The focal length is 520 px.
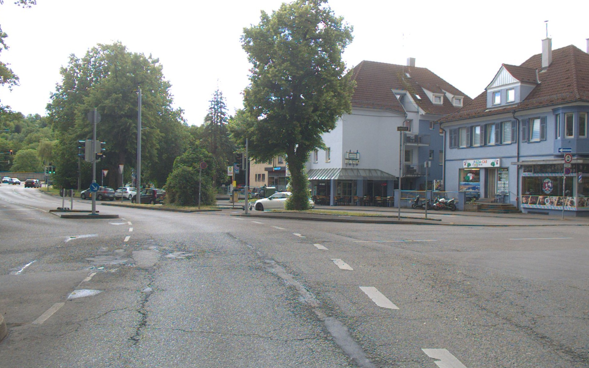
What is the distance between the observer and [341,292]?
7.54 m

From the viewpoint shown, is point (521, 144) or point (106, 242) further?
point (521, 144)

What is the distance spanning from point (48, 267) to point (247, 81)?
1857 centimetres

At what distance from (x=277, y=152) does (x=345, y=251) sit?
17274mm

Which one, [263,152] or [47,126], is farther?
[47,126]

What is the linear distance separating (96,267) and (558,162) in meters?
32.6

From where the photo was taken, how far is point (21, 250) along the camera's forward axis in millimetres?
12470

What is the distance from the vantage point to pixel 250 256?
11.1 m

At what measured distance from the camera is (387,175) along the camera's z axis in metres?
49.3

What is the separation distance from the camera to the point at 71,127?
2923 inches

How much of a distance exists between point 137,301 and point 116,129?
191 ft

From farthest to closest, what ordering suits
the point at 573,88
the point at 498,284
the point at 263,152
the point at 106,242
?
the point at 573,88
the point at 263,152
the point at 106,242
the point at 498,284

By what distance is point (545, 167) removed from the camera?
118 ft

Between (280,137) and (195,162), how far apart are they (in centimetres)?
822

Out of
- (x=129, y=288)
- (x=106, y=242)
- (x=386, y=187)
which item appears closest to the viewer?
(x=129, y=288)

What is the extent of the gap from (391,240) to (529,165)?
1026 inches

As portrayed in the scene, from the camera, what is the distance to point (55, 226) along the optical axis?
62.3 ft

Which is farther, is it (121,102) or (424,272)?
(121,102)

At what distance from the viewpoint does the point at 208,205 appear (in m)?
36.9

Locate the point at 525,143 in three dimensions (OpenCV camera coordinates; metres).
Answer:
(16.87, -2.85, 37.61)

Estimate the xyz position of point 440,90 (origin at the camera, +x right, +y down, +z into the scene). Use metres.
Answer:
(15.78, -9.66, 55.51)

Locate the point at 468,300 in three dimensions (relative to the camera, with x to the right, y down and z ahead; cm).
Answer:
(245, 156, 727)

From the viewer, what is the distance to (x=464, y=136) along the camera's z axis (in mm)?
43715
